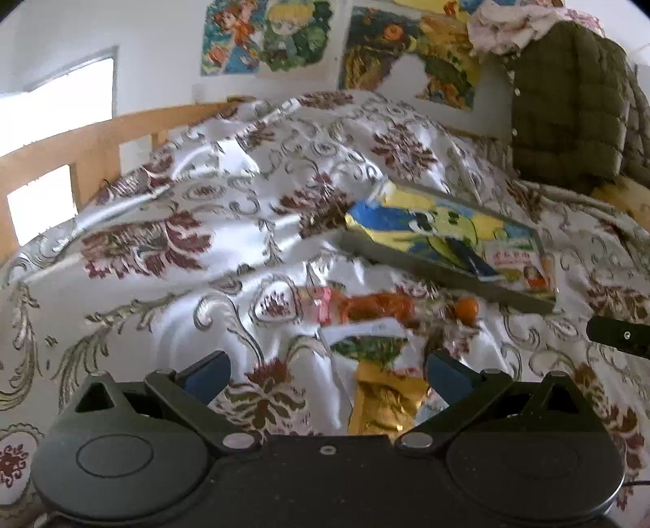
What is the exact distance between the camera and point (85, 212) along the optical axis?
324 millimetres

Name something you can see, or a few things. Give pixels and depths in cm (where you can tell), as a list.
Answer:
- bedspread (170,244): 30.6 cm
- tray (427,266): 42.1 cm
- dark blue packet (473,260): 42.5 cm
- olive quilted jacket (569,110)
- orange snack bag (366,307): 33.1 cm
- gold foil packet (384,402): 22.8 cm

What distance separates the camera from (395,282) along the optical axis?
41.6 cm

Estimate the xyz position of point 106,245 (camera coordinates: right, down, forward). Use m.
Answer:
(-0.229, -0.035, 0.250)

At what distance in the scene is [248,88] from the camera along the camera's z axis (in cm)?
98.5

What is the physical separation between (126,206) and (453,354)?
0.488m

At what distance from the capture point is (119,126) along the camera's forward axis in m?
0.402

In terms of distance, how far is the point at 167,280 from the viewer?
27.1 centimetres

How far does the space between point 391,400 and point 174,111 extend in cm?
74.4

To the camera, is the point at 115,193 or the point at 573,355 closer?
the point at 573,355

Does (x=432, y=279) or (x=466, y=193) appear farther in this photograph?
(x=466, y=193)

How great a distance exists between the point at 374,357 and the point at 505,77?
1252mm

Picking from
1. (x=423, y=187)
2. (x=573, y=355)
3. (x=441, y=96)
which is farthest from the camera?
(x=441, y=96)

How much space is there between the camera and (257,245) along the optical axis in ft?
1.287

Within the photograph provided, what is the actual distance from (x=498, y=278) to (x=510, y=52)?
2.874ft

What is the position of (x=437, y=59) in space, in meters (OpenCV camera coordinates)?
(0.413, -0.835, 0.873)

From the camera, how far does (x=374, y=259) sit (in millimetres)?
459

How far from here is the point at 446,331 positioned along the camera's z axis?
331 mm
